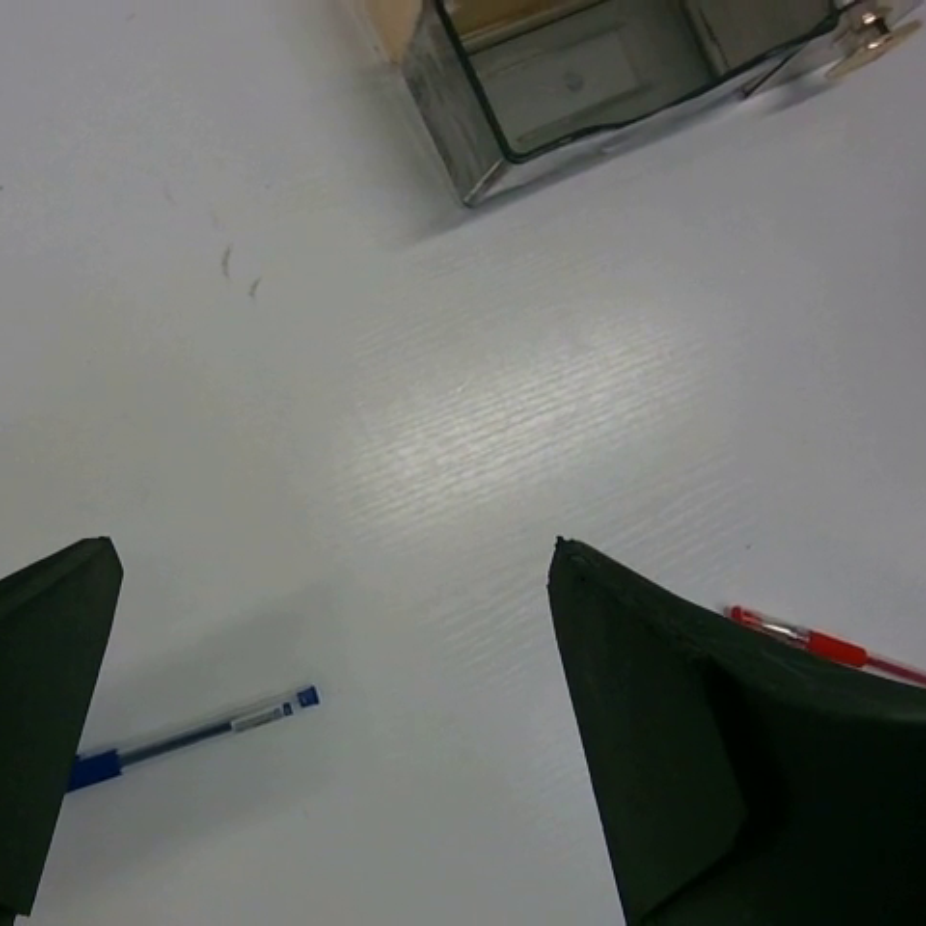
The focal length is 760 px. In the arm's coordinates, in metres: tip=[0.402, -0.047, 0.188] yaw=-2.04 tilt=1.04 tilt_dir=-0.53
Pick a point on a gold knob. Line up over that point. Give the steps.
Gold knob: at (869, 37)
Where the gripper would land: (307, 575)
Offset right in the picture ~ 0.250 m
Offset up in the picture ~ 0.233 m
Picture right, in the arm's axes = (cos(yaw), sin(yaw)) = (cos(-2.04), sin(-2.04)) = (-0.452, -0.892)
Picture up, in the arm's axes = (-sin(yaw), cos(yaw)) = (0.892, -0.452)
Move = offset right * picture right + offset up * picture up = 0.250 * (-0.452, -0.892) + 0.233 * (0.892, -0.452) = (0.095, -0.328) m
Goal = tip + move = (0.402, -0.047) + (0.095, -0.328) = (0.497, -0.375) m
Length of the move = sqrt(0.095**2 + (-0.328)**2) = 0.341 m
Lined up to begin with (within 0.02 m)? 0.341 >= 0.02, so no
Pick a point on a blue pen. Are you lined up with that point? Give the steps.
Blue pen: at (107, 762)
Where the gripper would land: (307, 575)
Offset right in the picture ~ -0.081 m
Offset up in the picture ~ -0.075 m
Picture right, in the arm's axes = (cos(yaw), sin(yaw)) = (cos(-2.04), sin(-2.04)) = (-0.452, -0.892)
Picture up, in the arm's axes = (-sin(yaw), cos(yaw)) = (0.892, -0.452)
Move = offset right * picture right + offset up * picture up = -0.081 * (-0.452, -0.892) + (-0.075) * (0.892, -0.452) = (-0.030, 0.106) m
Goal = tip + move = (0.402, -0.047) + (-0.030, 0.106) = (0.372, 0.059) m
Length of the move = sqrt((-0.030)**2 + 0.106**2) = 0.110 m
Lined up (within 0.02 m)? 0.110 >= 0.02, so no
